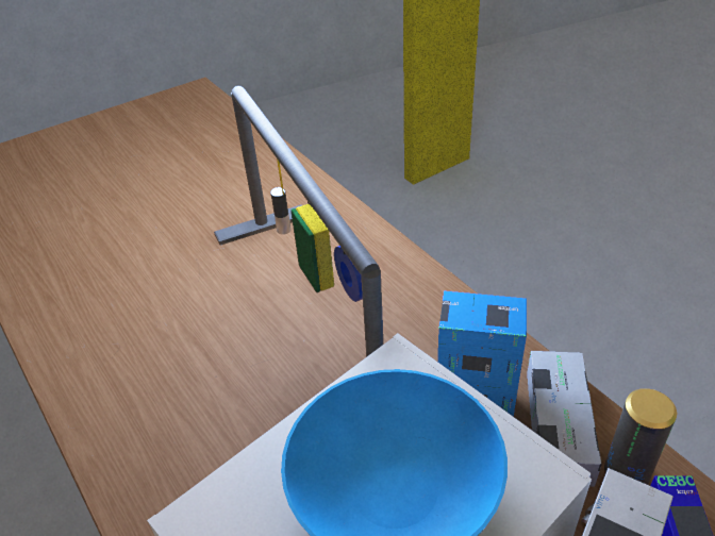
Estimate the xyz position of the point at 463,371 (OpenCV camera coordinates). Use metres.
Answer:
(0.125, 0.123, 0.818)

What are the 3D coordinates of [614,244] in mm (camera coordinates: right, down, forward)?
(960, -90, 2556)

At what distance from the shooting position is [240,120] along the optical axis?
41.86 inches

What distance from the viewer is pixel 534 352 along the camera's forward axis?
2.975ft

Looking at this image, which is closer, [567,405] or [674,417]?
[674,417]

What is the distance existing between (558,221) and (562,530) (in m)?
2.171

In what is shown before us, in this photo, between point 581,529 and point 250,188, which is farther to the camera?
point 250,188

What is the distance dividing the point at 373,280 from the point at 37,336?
0.586 meters

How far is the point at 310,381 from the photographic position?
3.128 feet

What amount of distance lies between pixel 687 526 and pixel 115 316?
2.679 feet

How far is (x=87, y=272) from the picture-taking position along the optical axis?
114.6 cm

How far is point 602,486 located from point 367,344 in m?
0.306

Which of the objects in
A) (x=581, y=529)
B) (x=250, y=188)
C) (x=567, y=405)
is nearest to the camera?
(x=581, y=529)

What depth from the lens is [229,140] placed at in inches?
56.37

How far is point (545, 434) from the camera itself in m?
0.812

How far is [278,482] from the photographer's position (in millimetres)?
627

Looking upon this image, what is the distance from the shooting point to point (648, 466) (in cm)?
76.1

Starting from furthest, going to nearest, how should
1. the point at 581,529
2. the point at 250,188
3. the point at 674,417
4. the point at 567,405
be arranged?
the point at 250,188 > the point at 567,405 > the point at 581,529 > the point at 674,417

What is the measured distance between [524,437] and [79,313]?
726 mm

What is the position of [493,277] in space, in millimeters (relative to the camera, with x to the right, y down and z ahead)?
(483, 32, 2457)

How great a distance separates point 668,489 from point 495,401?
0.220 metres

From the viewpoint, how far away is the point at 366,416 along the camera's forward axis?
65.2cm

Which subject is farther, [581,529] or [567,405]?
[567,405]
